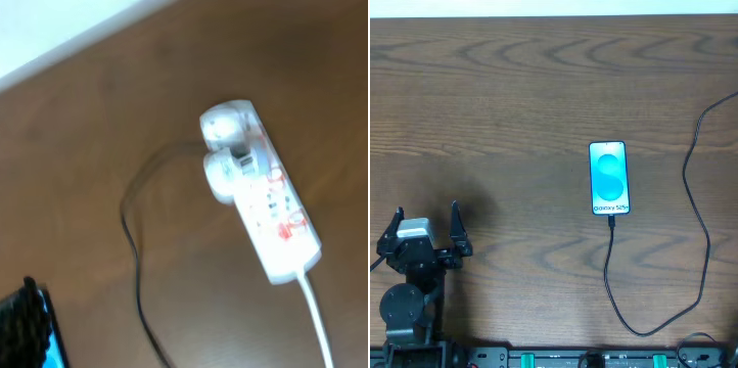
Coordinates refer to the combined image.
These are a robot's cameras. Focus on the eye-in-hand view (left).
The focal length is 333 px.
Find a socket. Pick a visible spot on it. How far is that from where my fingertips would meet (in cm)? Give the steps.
Where the fingertips would meet: pixel (197, 304), depth ~ 9.5 cm
Socket: pixel (262, 191), depth ~ 37.2 cm
Forward = object depth - fingertip depth = 37.2 - 9.5 = 27.7 cm
Right of the fingertips ~ 7.2 cm
Down from the fingertips ~ -2.4 cm
Straight-line distance = sqrt(forward**2 + right**2 + down**2) = sqrt(27.7**2 + 7.2**2 + (-2.4)**2) = 28.7 cm
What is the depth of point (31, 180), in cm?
47.6
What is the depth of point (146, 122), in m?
0.447
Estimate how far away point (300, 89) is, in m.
0.406
